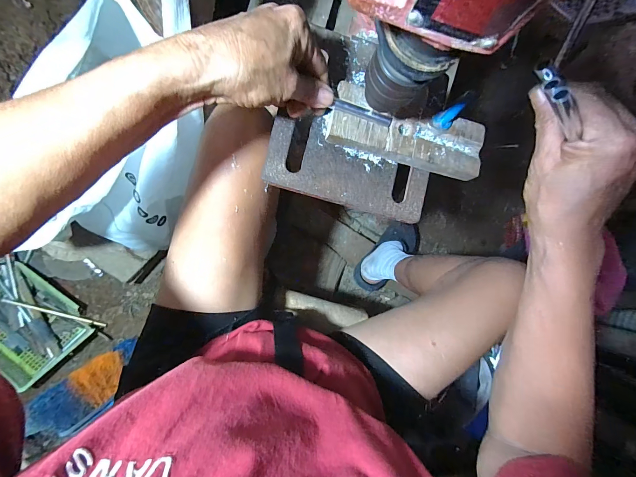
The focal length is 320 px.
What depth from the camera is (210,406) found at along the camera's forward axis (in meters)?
0.228

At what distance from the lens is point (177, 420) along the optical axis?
0.205 meters

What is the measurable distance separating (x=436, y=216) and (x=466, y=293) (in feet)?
2.224

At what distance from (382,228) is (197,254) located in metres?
0.739

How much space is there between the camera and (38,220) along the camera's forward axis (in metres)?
0.214

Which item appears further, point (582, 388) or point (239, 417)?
point (582, 388)

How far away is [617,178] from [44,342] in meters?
0.977

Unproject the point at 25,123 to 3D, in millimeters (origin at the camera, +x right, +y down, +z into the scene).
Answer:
(-167, -65, 178)

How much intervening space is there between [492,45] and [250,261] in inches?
12.97

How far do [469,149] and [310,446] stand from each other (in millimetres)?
300

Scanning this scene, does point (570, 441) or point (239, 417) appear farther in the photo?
point (570, 441)

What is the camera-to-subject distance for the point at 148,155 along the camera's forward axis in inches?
15.73

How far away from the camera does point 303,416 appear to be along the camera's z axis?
0.882 ft

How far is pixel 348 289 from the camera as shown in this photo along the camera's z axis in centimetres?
94.8

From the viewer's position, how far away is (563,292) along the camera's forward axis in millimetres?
254

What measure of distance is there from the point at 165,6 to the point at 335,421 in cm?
38.0

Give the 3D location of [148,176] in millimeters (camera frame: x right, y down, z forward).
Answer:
(-229, -83, 424)

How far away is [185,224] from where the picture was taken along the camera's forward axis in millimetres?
363

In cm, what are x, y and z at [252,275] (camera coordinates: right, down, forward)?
(-8.7, 5.0, 41.9)

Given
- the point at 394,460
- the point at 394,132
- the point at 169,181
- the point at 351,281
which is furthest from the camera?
the point at 351,281

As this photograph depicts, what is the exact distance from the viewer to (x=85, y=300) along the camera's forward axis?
765 mm

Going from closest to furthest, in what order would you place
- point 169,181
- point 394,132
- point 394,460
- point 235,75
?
point 235,75, point 394,460, point 394,132, point 169,181

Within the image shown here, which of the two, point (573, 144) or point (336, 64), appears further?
point (336, 64)
